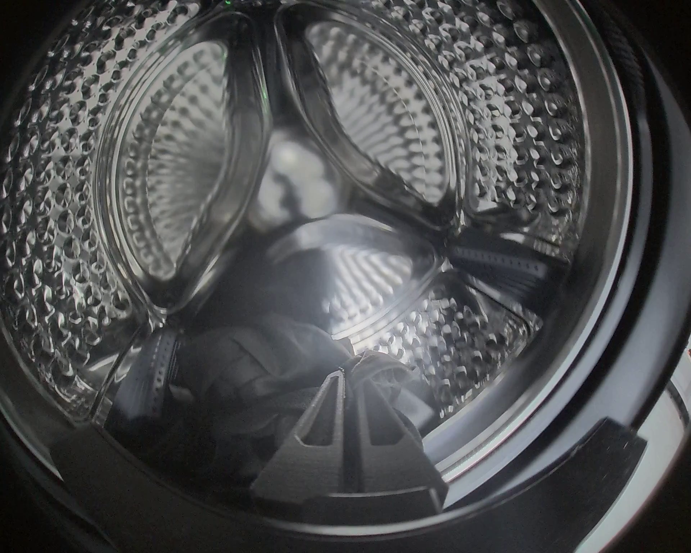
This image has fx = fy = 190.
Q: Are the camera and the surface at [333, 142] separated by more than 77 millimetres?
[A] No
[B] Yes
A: B
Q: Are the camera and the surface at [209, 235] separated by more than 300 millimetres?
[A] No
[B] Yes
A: A
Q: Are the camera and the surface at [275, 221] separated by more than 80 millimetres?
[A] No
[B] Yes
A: B
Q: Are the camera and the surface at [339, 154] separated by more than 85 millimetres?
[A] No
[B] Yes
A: B
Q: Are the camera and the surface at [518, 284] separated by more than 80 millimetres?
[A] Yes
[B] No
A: A
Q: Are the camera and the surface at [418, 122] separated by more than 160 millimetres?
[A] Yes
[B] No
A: A
